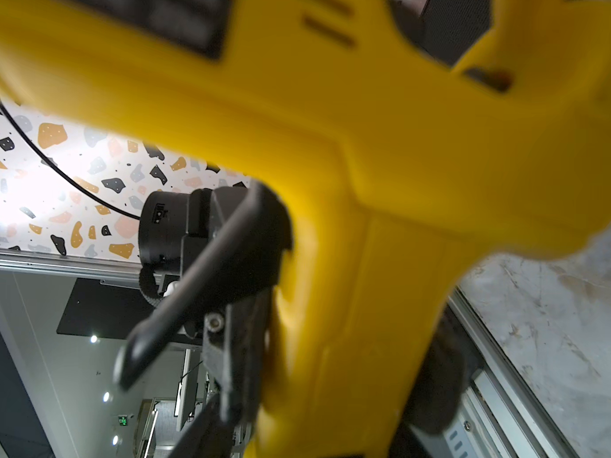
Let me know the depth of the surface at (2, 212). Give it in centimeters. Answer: 61.0 cm
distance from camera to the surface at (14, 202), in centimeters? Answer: 60.4 cm
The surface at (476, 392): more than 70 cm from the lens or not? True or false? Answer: false
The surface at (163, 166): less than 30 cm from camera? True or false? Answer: false
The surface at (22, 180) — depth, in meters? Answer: 0.587 m
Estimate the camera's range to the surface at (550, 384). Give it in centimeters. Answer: 27.2 cm
